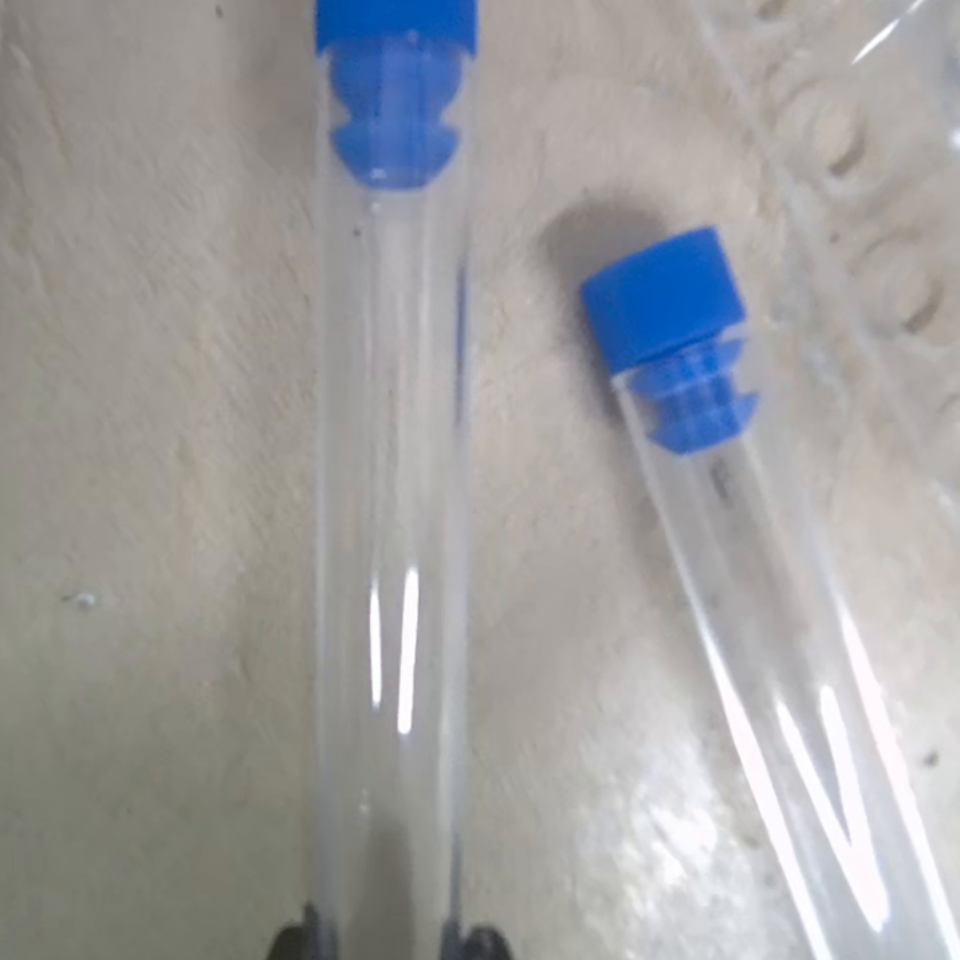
In standard pixel coordinates, does the blue lid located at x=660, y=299 have a smaller x-coordinate than the blue-capped tube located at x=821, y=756?
1: no
2: yes
2

Suppose the blue-capped tube stays put and the blue lid is blown away from it. Would the blue lid drift to the right in the photo?
1: yes
2: no
2

